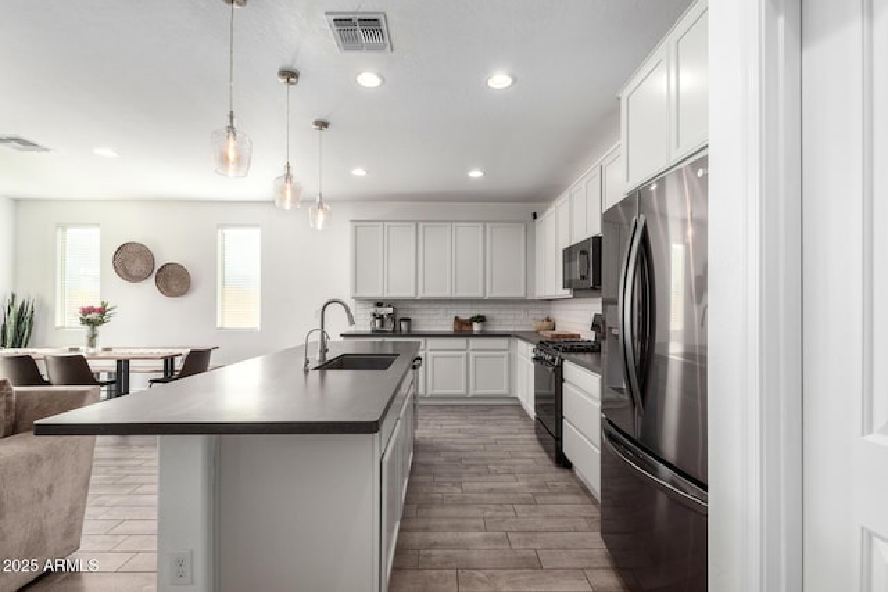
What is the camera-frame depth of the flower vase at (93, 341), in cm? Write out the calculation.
Edge pixels: (92, 325), (92, 353)
Real size across the view ≈ 28.9 cm
Apparent size = 353 − 325 = 28 px
Focal length ≈ 470 px
Distance = focal length × real size ÷ apparent size = 470 × 28.9 ÷ 28 = 485.1 cm
